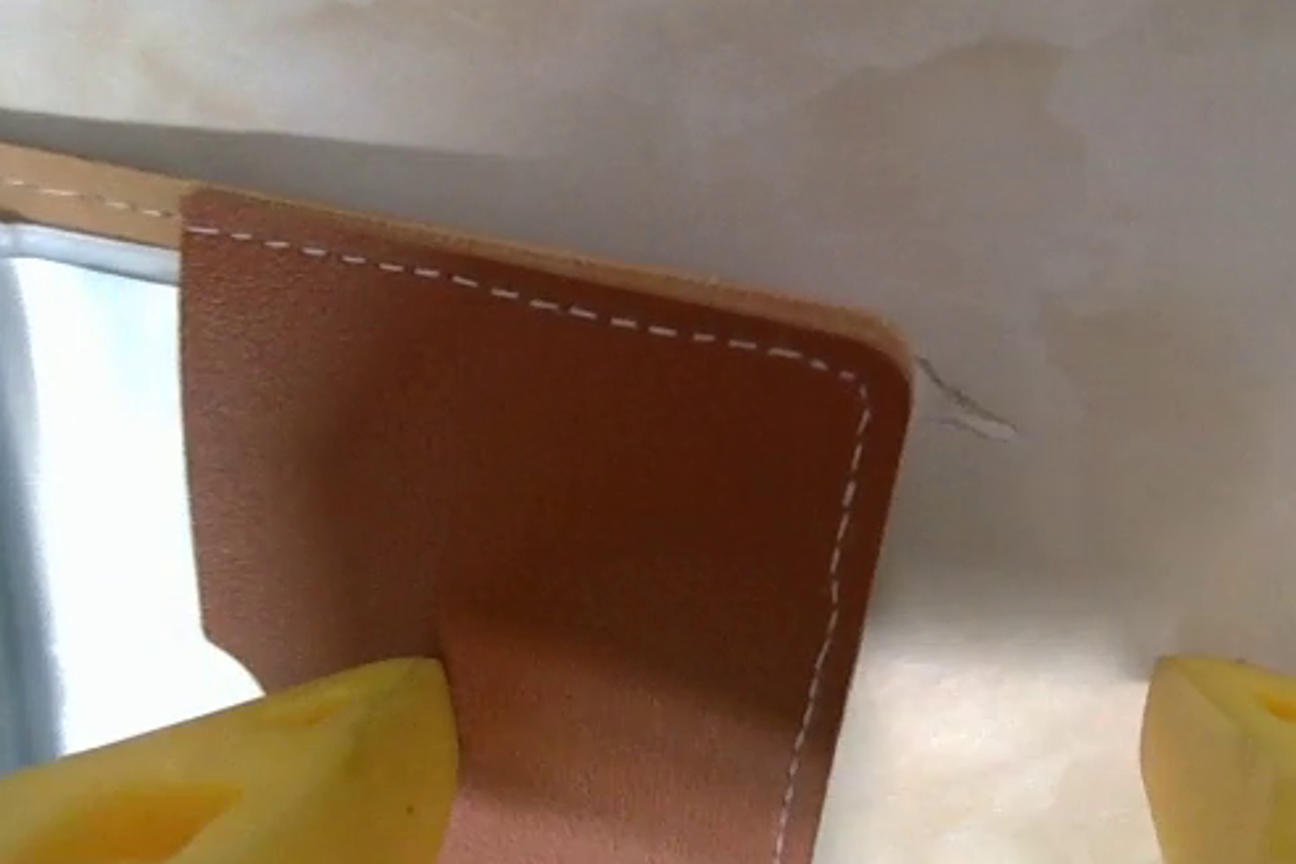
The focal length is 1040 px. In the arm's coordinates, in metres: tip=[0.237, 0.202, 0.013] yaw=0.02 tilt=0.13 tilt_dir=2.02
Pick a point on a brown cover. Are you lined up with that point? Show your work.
Brown cover: at (596, 483)
Spot straight below the gripper: (800, 708)
Error right in the picture ≈ -0.017 m
Error up in the picture ≈ 0.024 m
Picture right, in the arm's axes = (cos(yaw), sin(yaw)) = (cos(0.02), sin(0.02)) = (1.000, 0.020)
Picture up, in the arm's axes = (-sin(yaw), cos(yaw)) = (-0.020, 1.000)
Move = error right × picture right + error up × picture up = -0.017 × (1.000, 0.020) + 0.024 × (-0.020, 1.000) = (-0.017, 0.024) m
Goal = tip + move = (0.237, 0.202) + (-0.017, 0.024) = (0.220, 0.226) m
Length of the move = √((-0.017)² + 0.024²) = 0.029 m
Lined up (within 0.02 m)? 0.029 ≥ 0.02, so no
